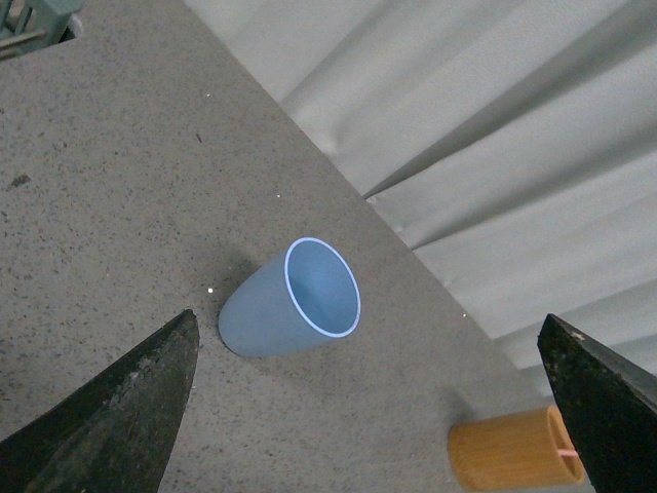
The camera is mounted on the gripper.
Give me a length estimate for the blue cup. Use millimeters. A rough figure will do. 115
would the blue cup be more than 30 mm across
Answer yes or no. yes
